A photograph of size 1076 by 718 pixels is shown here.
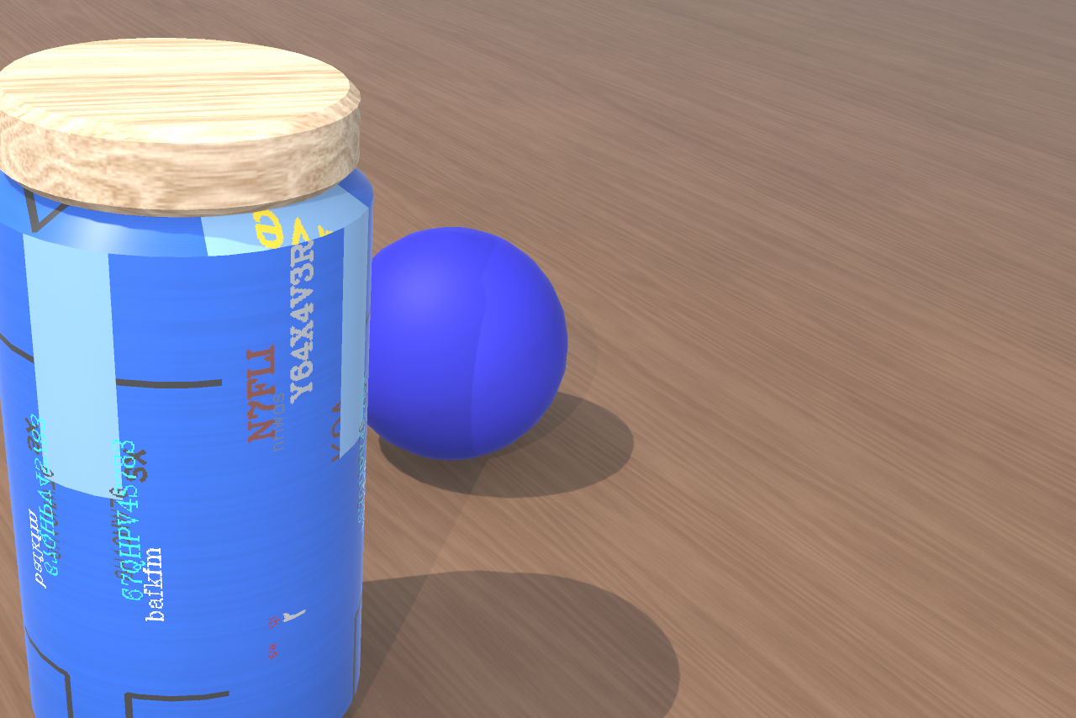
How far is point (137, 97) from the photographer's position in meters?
0.227

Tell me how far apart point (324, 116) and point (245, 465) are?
0.062 metres

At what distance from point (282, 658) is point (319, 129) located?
0.337ft

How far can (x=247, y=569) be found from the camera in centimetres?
24.9

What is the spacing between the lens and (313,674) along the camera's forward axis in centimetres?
27.1

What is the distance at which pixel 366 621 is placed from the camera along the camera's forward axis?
12.87 inches

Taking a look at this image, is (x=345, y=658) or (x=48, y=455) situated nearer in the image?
(x=48, y=455)

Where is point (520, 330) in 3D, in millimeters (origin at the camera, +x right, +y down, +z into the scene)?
(-5, -8, 366)

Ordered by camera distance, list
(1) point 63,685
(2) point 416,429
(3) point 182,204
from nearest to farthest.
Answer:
(3) point 182,204, (1) point 63,685, (2) point 416,429

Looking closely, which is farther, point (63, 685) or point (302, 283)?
point (63, 685)

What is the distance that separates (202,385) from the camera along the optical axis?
22.9cm

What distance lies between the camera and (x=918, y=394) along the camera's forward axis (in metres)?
0.463

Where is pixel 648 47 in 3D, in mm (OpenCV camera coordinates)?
(73, -207, 907)

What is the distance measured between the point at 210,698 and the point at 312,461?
51mm

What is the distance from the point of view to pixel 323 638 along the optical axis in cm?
27.0

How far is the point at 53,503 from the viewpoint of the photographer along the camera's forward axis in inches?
9.58

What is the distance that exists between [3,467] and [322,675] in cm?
15.0

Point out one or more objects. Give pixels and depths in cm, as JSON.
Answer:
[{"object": "jar", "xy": [185, 377], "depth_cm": 22.8}]
